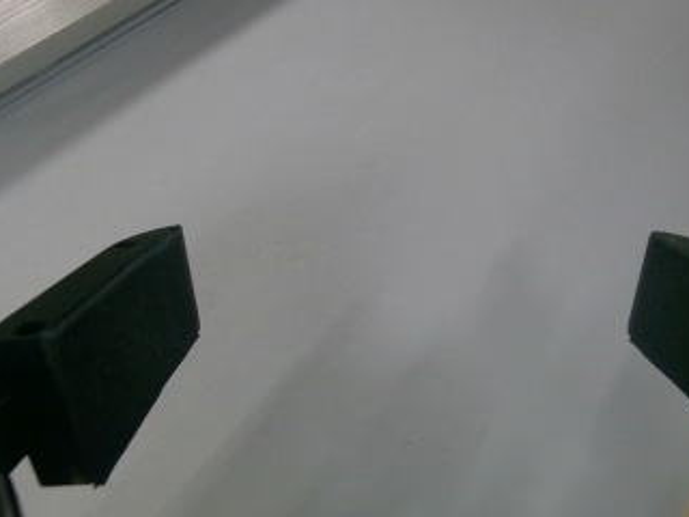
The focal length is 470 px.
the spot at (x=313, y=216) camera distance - 16 cm
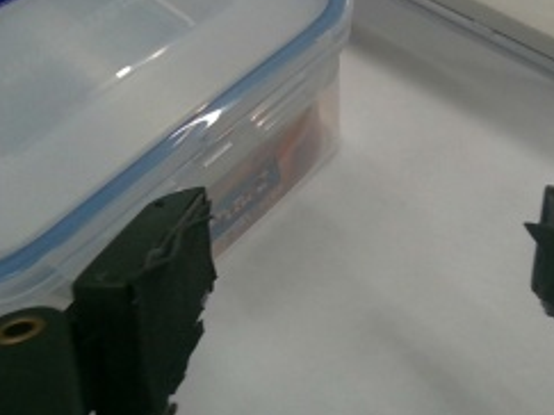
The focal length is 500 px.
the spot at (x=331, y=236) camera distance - 17 cm
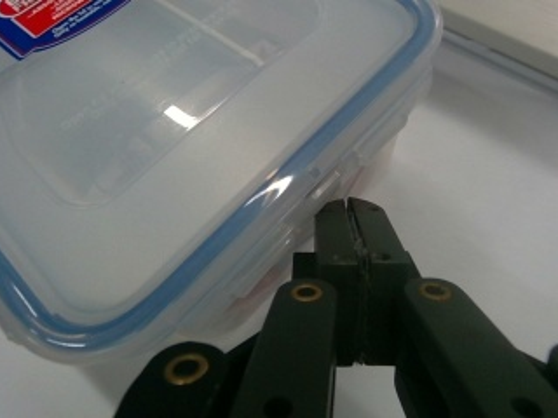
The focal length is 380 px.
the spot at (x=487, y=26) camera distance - 16 cm
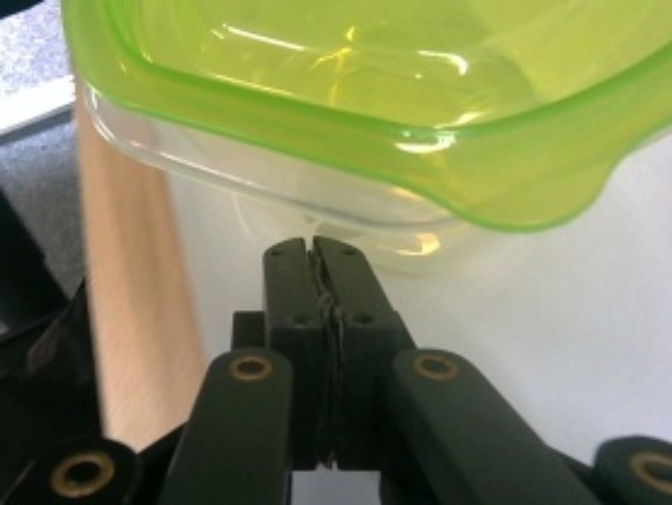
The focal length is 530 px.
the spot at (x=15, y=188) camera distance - 93 cm
